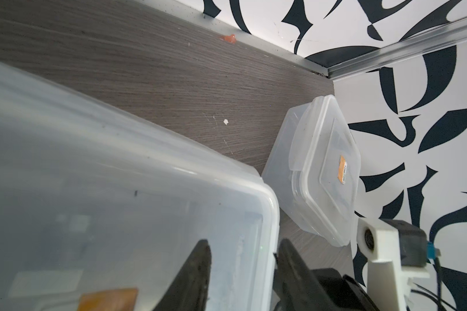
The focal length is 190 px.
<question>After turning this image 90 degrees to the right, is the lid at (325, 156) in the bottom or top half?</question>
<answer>bottom</answer>
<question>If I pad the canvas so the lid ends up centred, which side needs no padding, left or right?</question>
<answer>left</answer>
